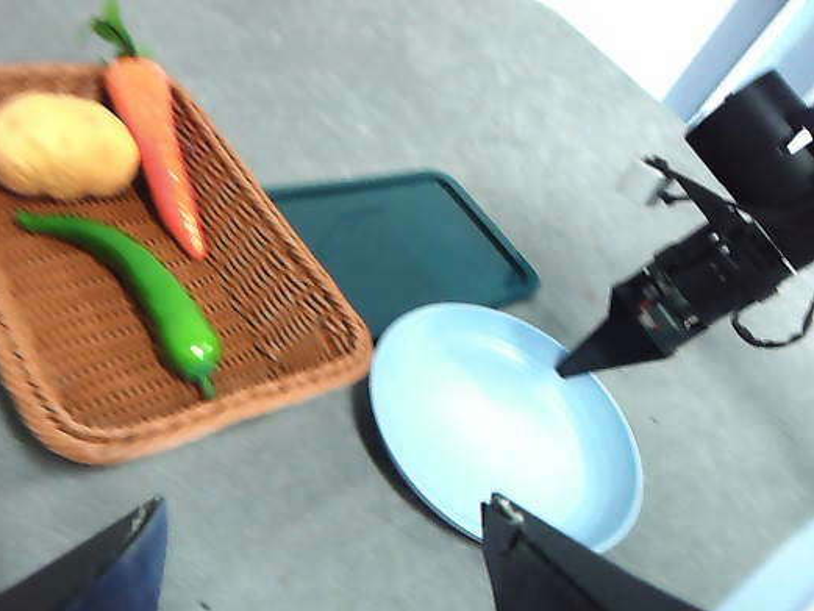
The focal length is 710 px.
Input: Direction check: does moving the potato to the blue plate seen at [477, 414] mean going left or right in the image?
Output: Right
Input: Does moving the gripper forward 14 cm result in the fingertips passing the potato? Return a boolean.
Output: False
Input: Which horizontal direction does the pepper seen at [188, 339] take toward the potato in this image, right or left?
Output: Left
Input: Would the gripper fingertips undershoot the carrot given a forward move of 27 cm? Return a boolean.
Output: True
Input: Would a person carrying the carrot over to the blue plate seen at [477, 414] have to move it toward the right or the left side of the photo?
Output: Right
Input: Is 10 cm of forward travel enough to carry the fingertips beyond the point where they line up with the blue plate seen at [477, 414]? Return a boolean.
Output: False
